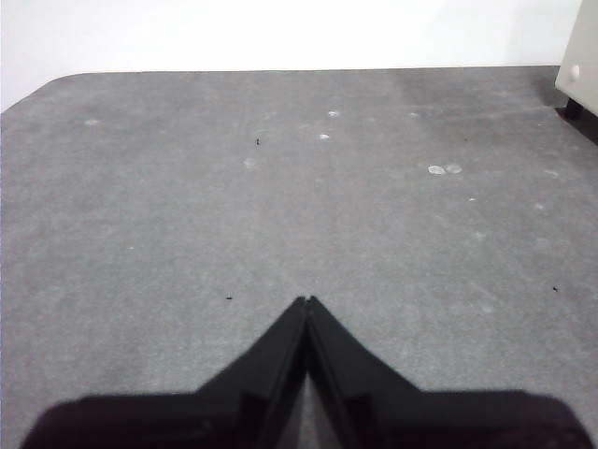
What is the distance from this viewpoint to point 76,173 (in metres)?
0.421

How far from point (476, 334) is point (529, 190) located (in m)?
0.191

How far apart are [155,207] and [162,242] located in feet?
0.176

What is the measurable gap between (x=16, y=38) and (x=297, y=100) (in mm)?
450

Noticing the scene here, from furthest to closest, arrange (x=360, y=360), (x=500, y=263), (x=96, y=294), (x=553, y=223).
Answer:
(x=553, y=223)
(x=500, y=263)
(x=96, y=294)
(x=360, y=360)

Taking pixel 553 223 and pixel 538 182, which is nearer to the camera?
pixel 553 223

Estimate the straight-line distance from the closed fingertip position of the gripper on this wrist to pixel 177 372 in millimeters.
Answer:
145

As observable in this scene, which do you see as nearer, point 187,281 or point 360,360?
point 360,360

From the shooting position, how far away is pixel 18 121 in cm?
53.0

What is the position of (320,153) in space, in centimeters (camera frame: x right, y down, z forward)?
(1.6, -7.6, 45.2)

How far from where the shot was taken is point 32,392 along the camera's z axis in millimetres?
228

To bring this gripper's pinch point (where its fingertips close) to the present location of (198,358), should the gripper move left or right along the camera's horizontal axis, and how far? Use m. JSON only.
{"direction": "left", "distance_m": 0.063}

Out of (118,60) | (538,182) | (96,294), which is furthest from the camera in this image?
(118,60)

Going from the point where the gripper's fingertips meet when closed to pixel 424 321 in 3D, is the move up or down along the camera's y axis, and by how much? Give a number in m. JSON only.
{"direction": "down", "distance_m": 0.030}

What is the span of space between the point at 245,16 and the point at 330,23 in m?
0.129

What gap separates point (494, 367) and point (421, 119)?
1.172ft

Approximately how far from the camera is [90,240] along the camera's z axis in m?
0.334

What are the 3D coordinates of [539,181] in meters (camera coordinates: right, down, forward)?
(0.219, -0.041, 0.400)

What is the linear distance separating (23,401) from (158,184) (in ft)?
0.731

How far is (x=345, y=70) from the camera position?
0.688 metres

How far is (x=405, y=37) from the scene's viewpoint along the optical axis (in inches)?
26.43

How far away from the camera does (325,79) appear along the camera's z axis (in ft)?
2.156

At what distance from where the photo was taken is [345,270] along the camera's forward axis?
0.303 meters

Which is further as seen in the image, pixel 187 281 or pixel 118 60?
pixel 118 60

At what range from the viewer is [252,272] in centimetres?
30.3

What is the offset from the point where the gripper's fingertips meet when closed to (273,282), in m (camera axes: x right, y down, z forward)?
(-0.024, 0.010, 0.172)

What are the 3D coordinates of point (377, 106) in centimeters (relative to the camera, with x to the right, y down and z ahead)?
(9.4, -15.8, 56.3)
